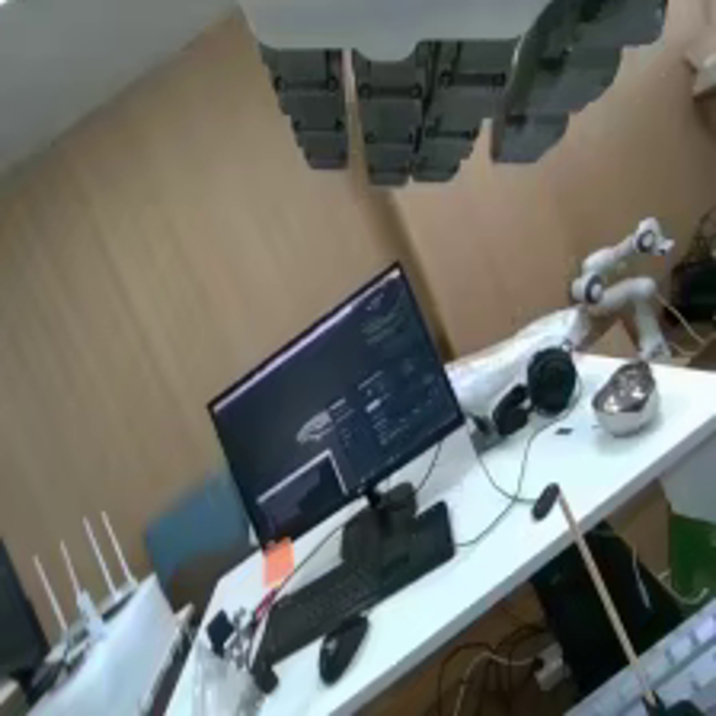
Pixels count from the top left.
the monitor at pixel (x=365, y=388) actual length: 53.9 cm
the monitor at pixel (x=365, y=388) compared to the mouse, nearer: the mouse
